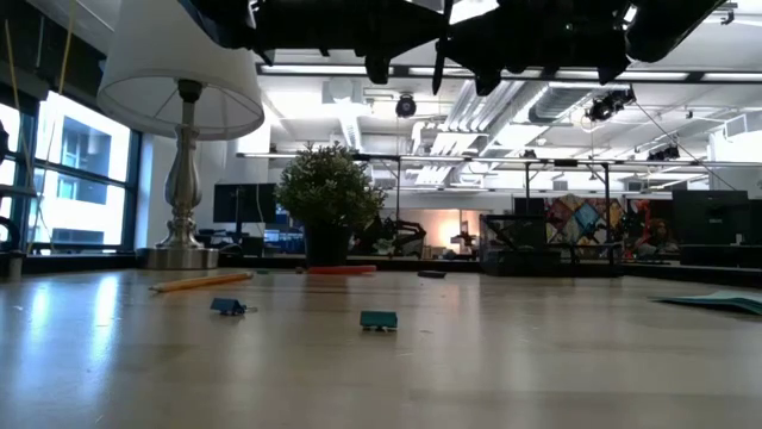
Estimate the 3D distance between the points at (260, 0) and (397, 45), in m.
0.170
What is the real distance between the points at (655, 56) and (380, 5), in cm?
32.4
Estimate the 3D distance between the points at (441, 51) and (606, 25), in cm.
18.3
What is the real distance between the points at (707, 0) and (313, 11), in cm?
40.9
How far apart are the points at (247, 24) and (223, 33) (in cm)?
2.9
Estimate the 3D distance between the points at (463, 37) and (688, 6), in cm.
22.9
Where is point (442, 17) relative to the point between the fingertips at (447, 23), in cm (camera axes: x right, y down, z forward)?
-0.6, -0.4, -0.5
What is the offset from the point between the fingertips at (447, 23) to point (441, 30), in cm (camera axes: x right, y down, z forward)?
-0.6, 0.8, 0.1
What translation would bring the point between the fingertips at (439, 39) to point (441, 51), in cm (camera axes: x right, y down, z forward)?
0.3, 0.8, 1.2
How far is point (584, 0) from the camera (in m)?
0.446
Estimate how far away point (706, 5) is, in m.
0.400
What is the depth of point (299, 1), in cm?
42.1
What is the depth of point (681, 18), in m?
0.398
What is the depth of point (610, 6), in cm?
44.9
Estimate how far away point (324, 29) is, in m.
0.423
